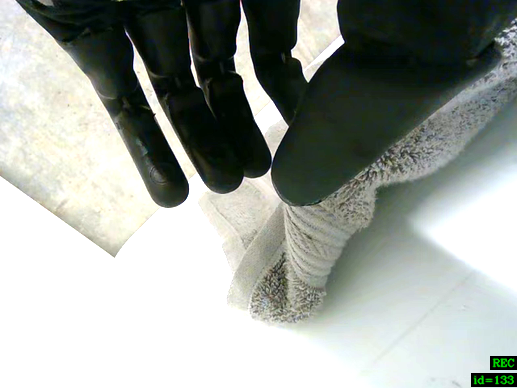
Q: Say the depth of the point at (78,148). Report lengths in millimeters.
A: About 575 millimetres.
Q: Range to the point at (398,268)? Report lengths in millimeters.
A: The depth is 154 millimetres.
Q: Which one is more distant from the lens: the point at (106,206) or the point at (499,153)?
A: The more distant is the point at (106,206).
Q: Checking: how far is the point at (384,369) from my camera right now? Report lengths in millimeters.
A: That's 128 millimetres.
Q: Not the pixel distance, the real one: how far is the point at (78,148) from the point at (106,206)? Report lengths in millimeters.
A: I'd say 120 millimetres.
